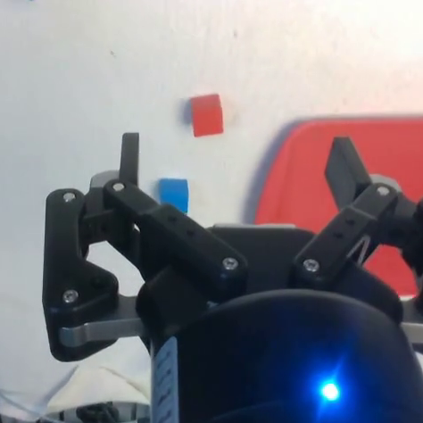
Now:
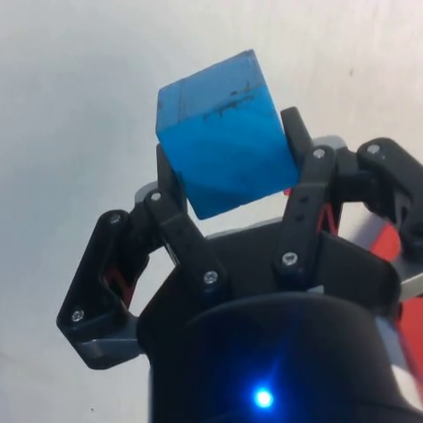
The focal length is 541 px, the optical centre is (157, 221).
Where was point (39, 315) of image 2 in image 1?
[17, 257]
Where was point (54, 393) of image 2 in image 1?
[37, 321]
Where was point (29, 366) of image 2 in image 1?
[13, 300]
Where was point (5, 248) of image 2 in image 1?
out of view
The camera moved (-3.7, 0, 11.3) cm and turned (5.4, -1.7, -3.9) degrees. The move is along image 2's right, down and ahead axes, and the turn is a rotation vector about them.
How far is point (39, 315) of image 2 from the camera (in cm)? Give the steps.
Same point in image 1: (17, 257)
Lens distortion: small
Without the rotation = (17, 257) rotated by (-5.4, 1.7, 3.9) degrees = (29, 299)
Shift in y = 299 - 315 = -16 px
Pixels from centre = 299 - 221 = 78 px
Depth = (focal length · move down - pixels from centre · move ahead) / shift = (541 · 0 - 78 · 11.3) / (-16) = (0 - 881.4) / (-16) = -881.4 / (-16) = 55.1 cm
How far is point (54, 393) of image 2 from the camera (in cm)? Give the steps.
Same point in image 1: (37, 321)
Lens distortion: small
Without the rotation = (37, 321) rotated by (-5.4, 1.7, 3.9) degrees = (43, 366)
Shift in y = 366 - 393 = -27 px
Pixels from centre = 366 - 221 = 145 px
Depth = (focal length · move down - pixels from centre · move ahead) / shift = (541 · 0 - 145 · 11.3) / (-27) = (0 - 1638.5) / (-27) = -1638.5 / (-27) = 60.7 cm
